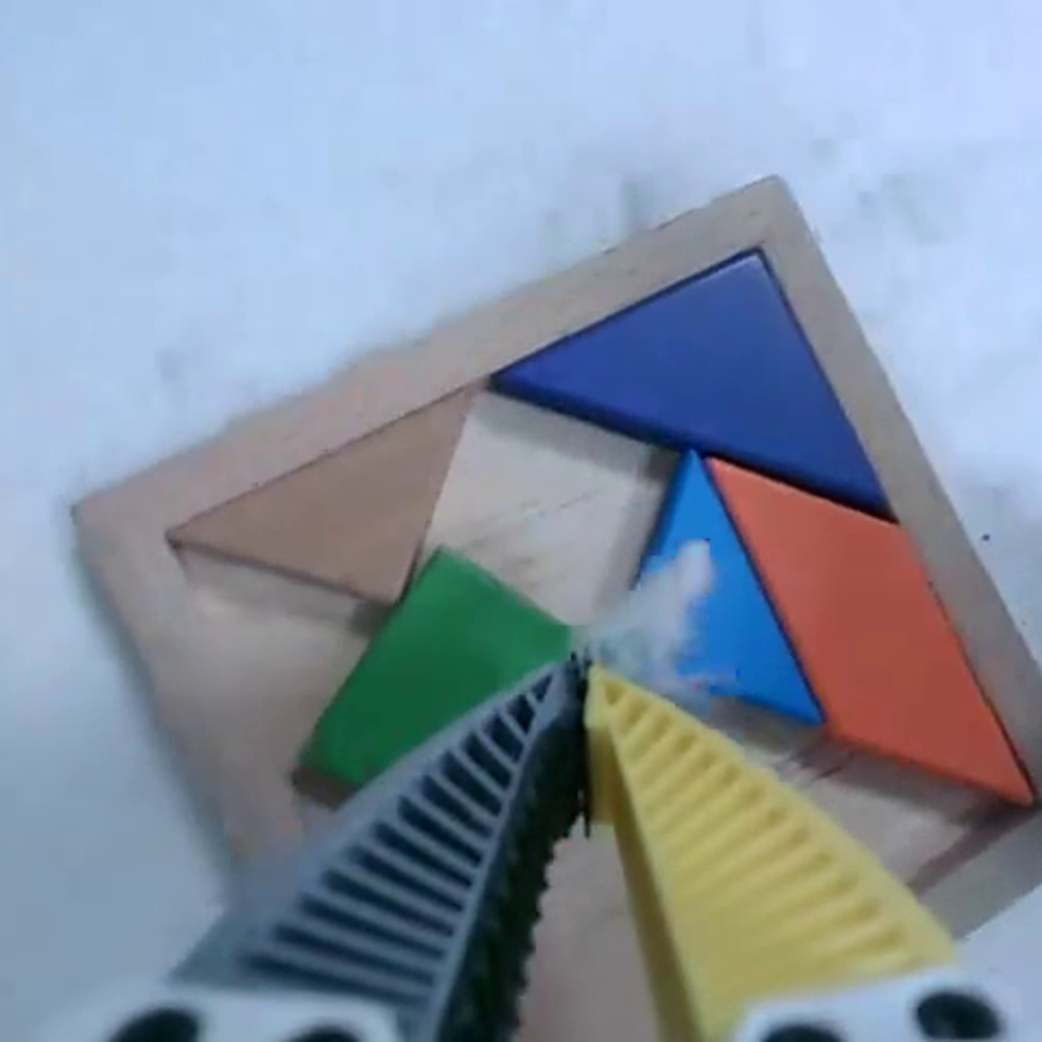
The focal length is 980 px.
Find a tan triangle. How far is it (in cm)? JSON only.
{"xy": [348, 511], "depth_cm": 15.2}
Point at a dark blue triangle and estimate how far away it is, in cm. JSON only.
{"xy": [695, 370], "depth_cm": 15.7}
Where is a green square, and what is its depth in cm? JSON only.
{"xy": [435, 663], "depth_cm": 14.9}
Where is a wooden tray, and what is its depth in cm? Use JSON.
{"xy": [435, 365], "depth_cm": 15.2}
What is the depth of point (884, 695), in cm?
15.4
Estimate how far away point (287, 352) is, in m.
0.159
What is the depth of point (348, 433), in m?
0.150
